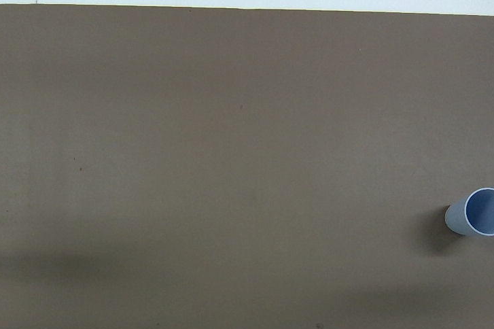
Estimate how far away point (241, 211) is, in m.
0.853
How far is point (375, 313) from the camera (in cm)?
84.0
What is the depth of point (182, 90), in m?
0.879
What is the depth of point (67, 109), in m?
0.873
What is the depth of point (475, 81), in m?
0.878
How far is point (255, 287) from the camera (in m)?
0.842
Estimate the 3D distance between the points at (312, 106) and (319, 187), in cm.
15.7
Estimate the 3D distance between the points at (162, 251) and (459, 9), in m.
0.730
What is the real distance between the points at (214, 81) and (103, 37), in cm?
22.7
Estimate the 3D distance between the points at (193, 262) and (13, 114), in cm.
43.7
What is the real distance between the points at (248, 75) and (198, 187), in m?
0.236
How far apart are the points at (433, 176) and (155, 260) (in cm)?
53.6
